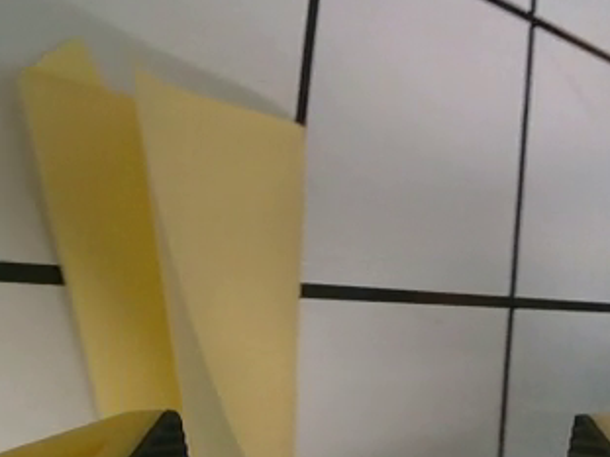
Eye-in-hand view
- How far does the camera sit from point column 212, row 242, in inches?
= 7.3
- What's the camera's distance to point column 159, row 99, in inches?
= 6.9
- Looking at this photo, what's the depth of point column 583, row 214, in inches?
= 11.5
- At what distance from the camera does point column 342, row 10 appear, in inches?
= 8.2
